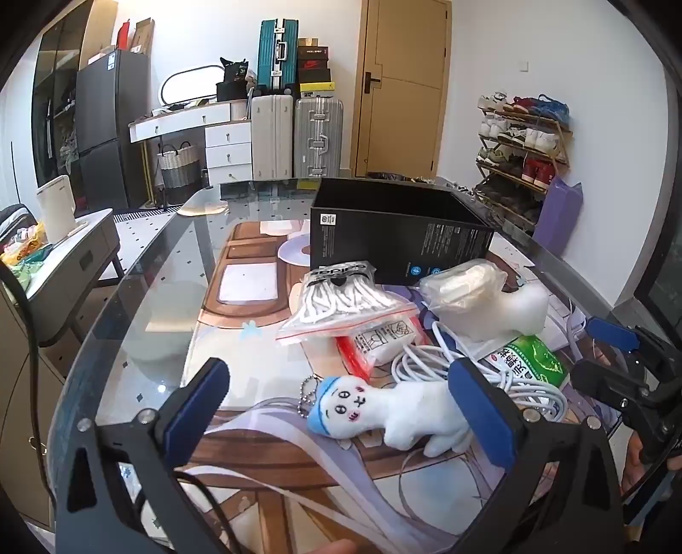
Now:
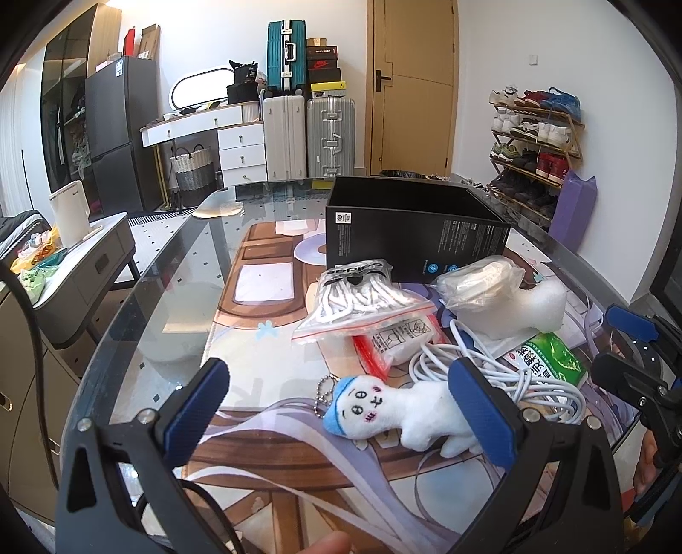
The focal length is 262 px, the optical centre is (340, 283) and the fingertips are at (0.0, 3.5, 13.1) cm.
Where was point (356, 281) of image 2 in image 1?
[339, 282]
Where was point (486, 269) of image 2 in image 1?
[469, 273]
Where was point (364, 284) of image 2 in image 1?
[348, 285]
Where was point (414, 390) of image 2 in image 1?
[396, 390]
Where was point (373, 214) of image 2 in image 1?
[358, 216]
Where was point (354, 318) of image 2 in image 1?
[338, 319]
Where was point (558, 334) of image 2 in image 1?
[540, 337]
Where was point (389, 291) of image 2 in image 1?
[372, 292]
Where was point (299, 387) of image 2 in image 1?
[282, 386]
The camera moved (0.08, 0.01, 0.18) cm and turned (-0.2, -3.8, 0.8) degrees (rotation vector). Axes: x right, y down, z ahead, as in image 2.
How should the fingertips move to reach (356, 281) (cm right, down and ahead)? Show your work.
Match in image 1: (339, 282)
Lens distortion: small
Without the rotation = (339, 282) rotated by (0.2, 3.8, -0.8) degrees = (356, 281)
Disparity in x = 356 − 356 = 0 px, too small to triangulate
Estimated depth ≈ 18.5 cm
Right of the camera = (x − centre x) × depth ÷ focal length = (356 − 340) × 18.5 ÷ 262 = 1.1 cm
Down from the camera = (y − centre y) × depth ÷ focal length = (281 − 283) × 18.5 ÷ 262 = -0.1 cm
From the fingertips = (right, down, depth) − fingertips = (1.1, -0.1, 18.5) − (0.0, 3.5, 13.1) = (1.1, -3.6, 5.4) cm
If I closed now, would that point be between the fingertips? no
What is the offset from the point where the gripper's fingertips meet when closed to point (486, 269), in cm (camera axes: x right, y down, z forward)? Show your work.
Match in image 1: (469, 273)
Lens distortion: too large to triangulate
Estimated depth ≈ 15.3 cm
Right of the camera ≈ 9.7 cm
Down from the camera ≈ -0.9 cm
From the fingertips = (right, down, depth) − fingertips = (9.7, -0.9, 15.3) − (0.0, 3.5, 13.1) = (9.7, -4.4, 2.2) cm
If I closed now, would that point be between the fingertips? no
